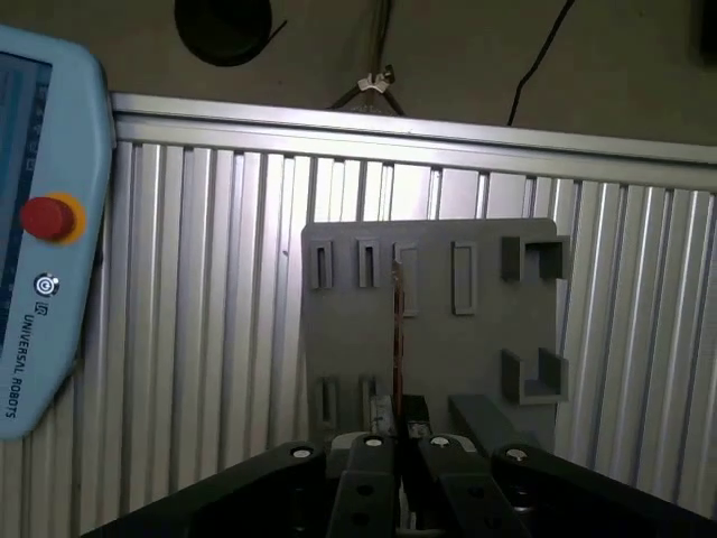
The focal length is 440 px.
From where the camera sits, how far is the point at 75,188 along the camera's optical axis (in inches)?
12.35

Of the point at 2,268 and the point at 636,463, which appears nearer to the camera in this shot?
the point at 2,268

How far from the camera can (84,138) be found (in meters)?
0.312

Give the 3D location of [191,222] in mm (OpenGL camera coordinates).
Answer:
(-134, 41, -352)

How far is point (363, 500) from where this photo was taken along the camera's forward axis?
8.9cm

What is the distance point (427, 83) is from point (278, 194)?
0.921 m

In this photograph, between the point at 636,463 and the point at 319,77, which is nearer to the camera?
the point at 636,463

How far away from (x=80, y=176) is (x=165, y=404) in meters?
0.187

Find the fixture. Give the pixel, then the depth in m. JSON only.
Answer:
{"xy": [472, 336], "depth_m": 0.361}

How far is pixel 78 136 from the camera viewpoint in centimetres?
31.1

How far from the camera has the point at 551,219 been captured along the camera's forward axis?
36.4 cm

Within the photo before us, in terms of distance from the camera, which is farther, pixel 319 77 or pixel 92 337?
pixel 319 77

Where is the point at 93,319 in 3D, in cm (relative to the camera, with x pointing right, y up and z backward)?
(-21.4, -3.7, -35.3)

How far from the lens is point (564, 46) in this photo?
1148 mm

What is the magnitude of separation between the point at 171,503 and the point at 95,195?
0.295 meters

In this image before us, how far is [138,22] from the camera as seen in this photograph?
1098 mm

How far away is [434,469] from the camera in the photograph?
0.105 m

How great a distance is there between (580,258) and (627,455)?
0.589ft
